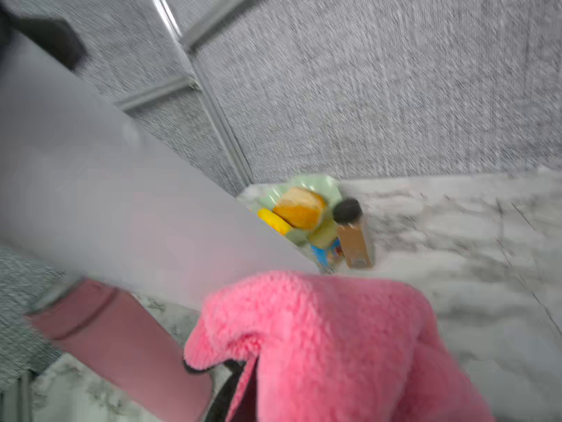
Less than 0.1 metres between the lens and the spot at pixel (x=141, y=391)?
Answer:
no
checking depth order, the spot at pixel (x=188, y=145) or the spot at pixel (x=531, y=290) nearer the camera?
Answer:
the spot at pixel (x=531, y=290)
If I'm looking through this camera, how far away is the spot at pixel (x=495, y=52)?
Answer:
0.351 metres
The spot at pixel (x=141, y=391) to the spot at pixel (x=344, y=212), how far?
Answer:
0.312 metres
